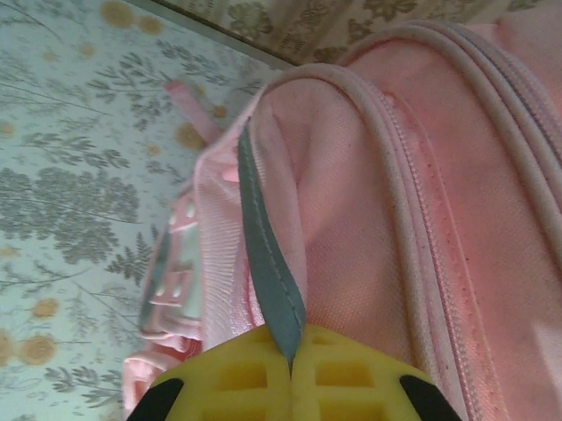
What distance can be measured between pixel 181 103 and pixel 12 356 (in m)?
0.332

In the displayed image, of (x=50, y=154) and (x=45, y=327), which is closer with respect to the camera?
(x=45, y=327)

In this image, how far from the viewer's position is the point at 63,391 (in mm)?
340

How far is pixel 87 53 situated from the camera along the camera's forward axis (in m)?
0.417

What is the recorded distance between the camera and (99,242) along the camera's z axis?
0.380 m

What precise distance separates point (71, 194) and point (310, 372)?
0.395 m

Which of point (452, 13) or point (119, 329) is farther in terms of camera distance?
point (452, 13)

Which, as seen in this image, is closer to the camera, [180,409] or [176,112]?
[180,409]

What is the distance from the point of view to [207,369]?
0.067m

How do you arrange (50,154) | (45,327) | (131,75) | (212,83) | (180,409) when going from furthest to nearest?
(212,83), (131,75), (50,154), (45,327), (180,409)

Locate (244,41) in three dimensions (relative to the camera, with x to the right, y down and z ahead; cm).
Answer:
(-5.7, -26.4, 53.9)

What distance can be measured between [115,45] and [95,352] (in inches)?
14.28

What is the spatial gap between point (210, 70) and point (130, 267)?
0.934 feet

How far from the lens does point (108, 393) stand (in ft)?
1.162

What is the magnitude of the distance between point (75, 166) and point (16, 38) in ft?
0.519

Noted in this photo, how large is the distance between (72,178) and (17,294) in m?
0.129

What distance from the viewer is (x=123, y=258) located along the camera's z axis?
387 millimetres

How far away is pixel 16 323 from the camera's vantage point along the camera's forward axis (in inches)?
13.20

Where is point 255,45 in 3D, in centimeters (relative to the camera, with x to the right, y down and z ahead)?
(-4.0, -25.9, 54.3)

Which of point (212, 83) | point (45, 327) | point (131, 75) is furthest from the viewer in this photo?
point (212, 83)

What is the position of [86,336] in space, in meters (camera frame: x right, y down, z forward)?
(-0.201, 0.130, 0.357)

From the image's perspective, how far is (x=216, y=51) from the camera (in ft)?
1.616

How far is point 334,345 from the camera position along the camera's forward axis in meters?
0.075
